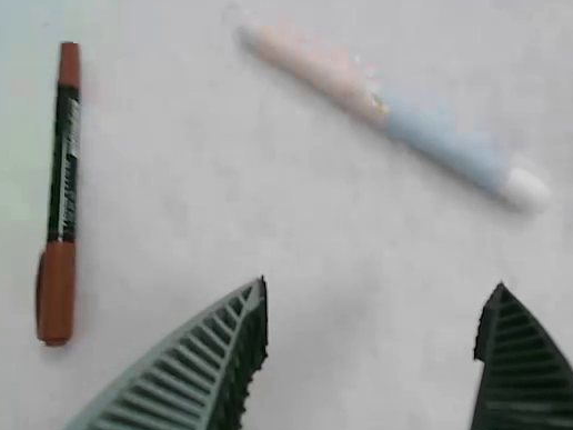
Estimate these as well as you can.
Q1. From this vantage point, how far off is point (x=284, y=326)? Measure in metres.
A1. 0.186m

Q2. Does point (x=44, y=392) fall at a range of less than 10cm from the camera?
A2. No

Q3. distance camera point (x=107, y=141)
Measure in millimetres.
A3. 231mm

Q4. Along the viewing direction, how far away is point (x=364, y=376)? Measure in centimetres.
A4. 17.4cm

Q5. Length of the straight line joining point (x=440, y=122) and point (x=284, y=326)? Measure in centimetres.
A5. 9.4cm

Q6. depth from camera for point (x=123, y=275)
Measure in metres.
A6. 0.213m

